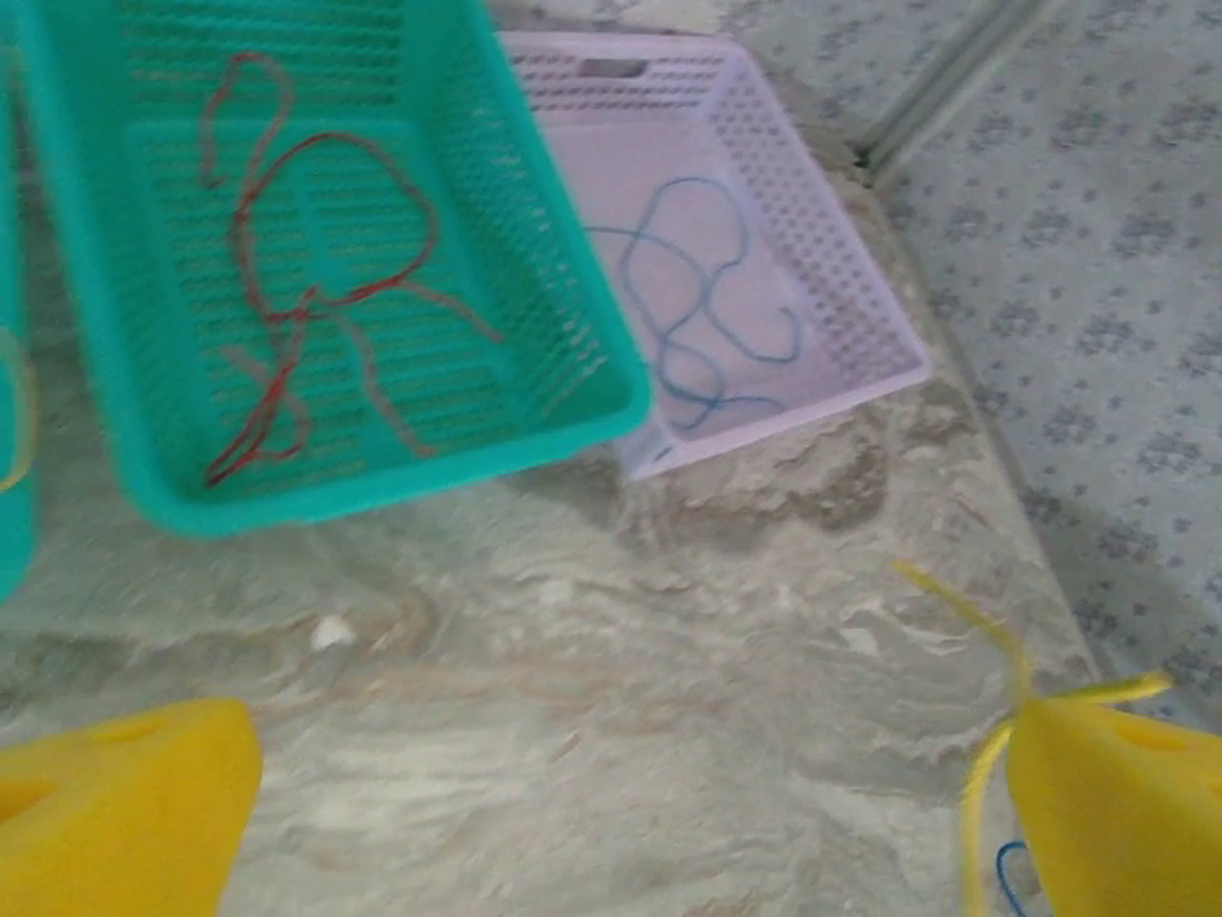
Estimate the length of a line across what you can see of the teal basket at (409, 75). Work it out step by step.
Real size ≈ 25.9 cm
Edges: (76, 282), (554, 172)
Size in the image = √((554 − 76)² + (282 − 172)²) = 490 px
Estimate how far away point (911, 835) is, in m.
0.500
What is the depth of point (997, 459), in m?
0.689
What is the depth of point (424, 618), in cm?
43.2
